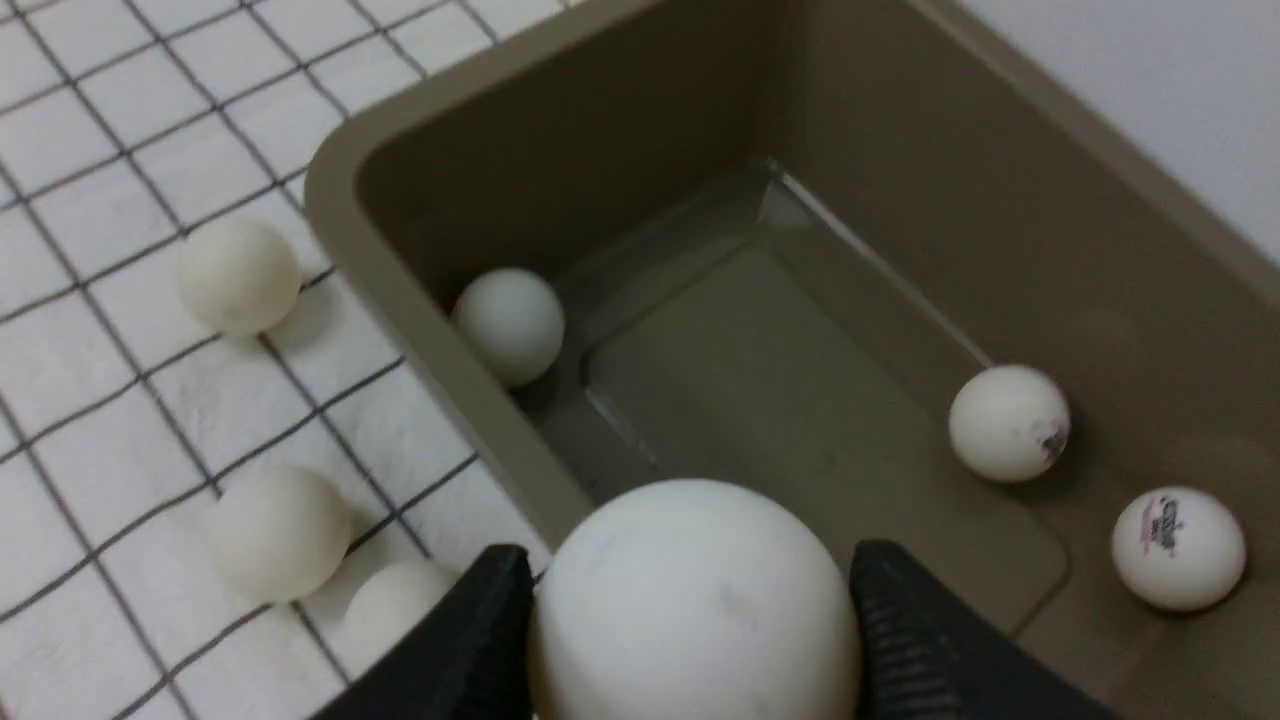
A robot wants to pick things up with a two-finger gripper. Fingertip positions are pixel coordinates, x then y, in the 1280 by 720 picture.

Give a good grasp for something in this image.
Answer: [[174, 357], [315, 239]]

